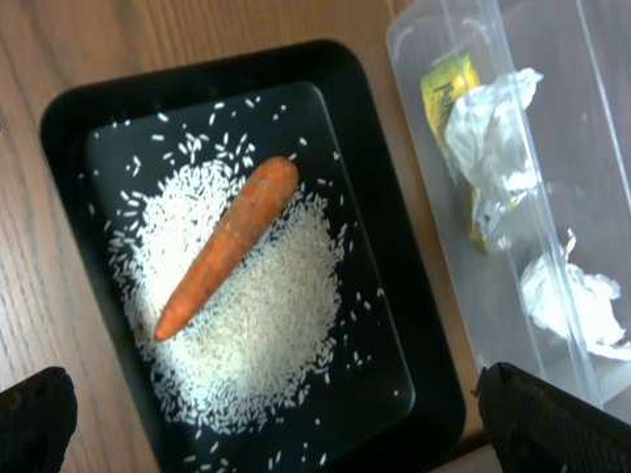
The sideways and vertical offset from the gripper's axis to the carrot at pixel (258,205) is 0.01m to the left and 0.02m down.
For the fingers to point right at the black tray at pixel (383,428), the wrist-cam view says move down.
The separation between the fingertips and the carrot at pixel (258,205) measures 0.16m.
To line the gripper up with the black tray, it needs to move 0.08m to the right.
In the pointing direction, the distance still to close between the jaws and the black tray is 0.14m.
